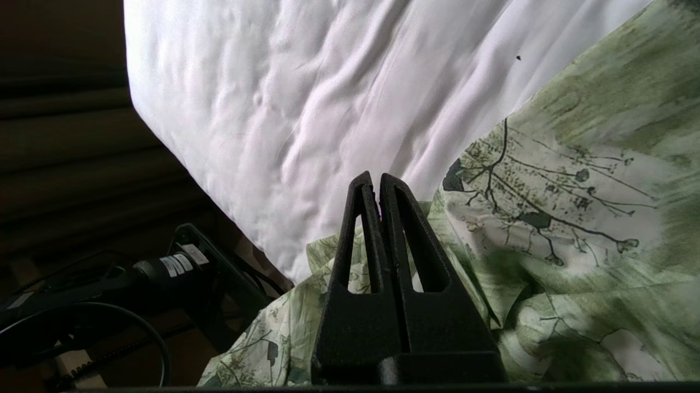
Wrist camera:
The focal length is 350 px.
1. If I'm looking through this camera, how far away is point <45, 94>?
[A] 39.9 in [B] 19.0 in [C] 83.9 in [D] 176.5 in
A
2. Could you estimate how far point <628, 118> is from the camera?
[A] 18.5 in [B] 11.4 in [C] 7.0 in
C
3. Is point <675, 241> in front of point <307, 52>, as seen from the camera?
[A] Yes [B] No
A
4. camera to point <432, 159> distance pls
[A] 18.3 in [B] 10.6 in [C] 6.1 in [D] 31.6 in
B
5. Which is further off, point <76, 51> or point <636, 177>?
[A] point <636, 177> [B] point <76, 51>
B
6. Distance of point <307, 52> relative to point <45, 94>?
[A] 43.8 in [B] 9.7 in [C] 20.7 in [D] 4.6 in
A
